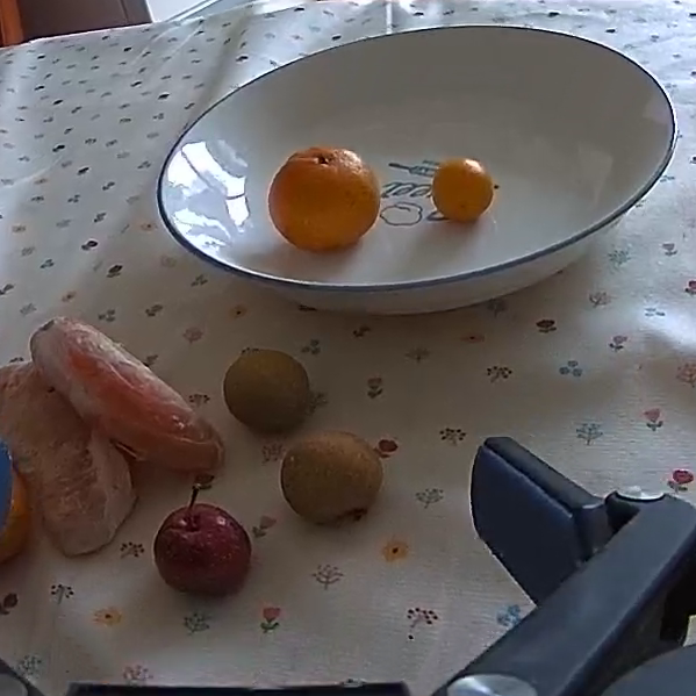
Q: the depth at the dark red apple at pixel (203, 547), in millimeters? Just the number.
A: 217
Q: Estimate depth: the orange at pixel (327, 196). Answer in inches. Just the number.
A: 12.6
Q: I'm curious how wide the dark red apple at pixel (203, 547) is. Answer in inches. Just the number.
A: 1.0
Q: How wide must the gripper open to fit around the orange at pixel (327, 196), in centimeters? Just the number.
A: 4.2
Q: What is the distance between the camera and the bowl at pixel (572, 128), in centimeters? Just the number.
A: 34.6
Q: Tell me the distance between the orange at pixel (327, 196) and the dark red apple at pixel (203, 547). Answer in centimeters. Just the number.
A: 14.8
